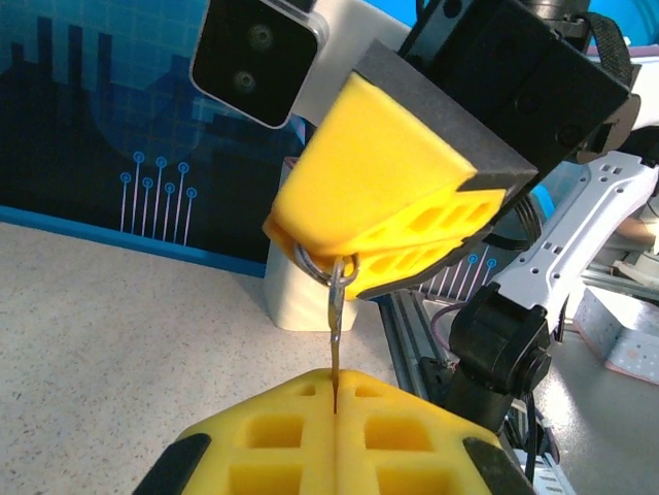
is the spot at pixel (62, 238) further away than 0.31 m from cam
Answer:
Yep.
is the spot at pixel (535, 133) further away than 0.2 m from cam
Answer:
Nope.
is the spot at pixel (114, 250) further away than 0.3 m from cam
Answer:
Yep.
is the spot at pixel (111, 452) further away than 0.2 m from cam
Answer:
Yep.
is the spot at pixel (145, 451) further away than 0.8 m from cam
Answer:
Nope.
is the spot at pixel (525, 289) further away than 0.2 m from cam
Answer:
Yep.
